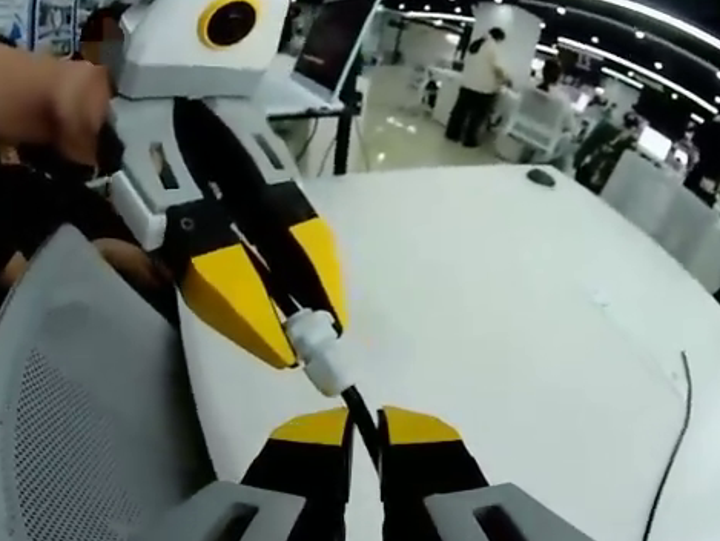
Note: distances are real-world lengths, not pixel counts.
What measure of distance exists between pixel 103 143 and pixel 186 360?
0.257 metres

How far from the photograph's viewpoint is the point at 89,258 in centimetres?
22.7

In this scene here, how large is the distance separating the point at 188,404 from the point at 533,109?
3124 mm

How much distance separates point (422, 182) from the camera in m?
0.699

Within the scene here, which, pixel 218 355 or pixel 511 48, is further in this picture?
pixel 511 48

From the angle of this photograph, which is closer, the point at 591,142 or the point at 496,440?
the point at 496,440

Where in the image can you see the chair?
(77, 455)

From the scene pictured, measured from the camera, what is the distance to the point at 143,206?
0.307ft

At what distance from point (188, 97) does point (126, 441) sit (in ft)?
0.814

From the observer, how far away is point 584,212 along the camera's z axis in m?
0.751

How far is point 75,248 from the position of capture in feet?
0.682

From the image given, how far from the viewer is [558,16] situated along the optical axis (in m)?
3.471

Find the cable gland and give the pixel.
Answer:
[317, 340]

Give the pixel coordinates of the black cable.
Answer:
[355, 409]

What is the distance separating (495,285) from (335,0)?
2.322 ft

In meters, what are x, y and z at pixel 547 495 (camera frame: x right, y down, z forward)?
(0.183, 0.224, 0.221)

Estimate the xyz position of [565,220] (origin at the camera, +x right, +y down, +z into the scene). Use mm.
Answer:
(510, -116, 681)

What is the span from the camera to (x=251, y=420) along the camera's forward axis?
0.860ft

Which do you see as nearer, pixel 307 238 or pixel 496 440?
pixel 307 238

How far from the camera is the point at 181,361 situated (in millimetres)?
311
